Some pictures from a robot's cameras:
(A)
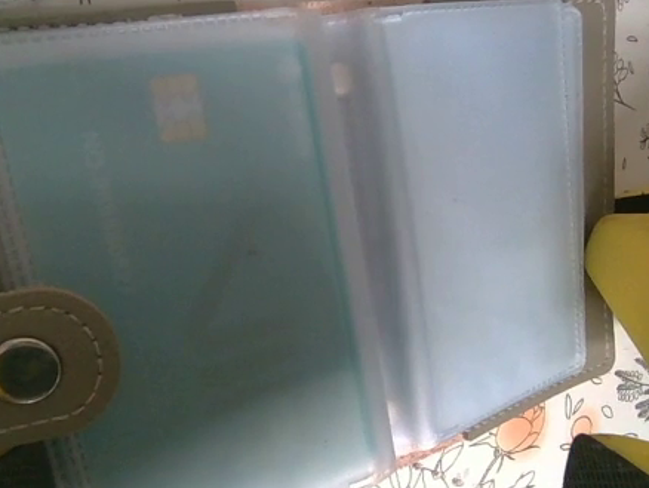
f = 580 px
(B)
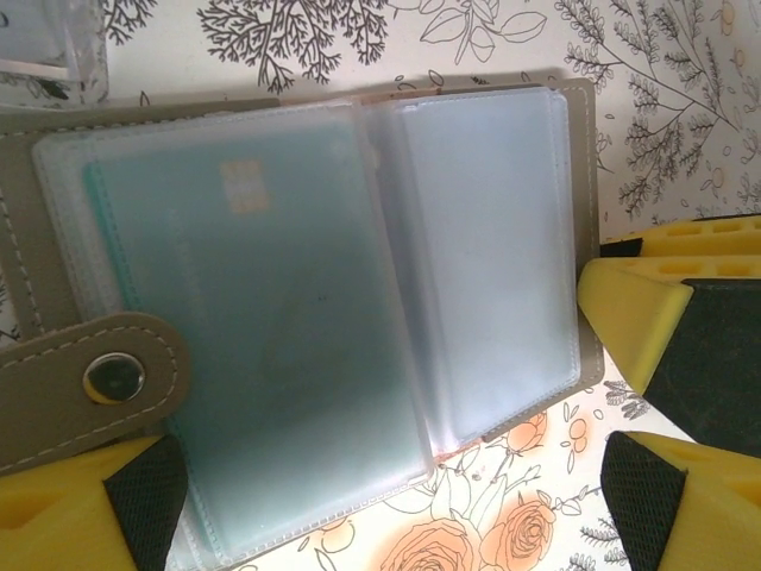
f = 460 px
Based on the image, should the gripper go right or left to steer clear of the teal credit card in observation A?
right
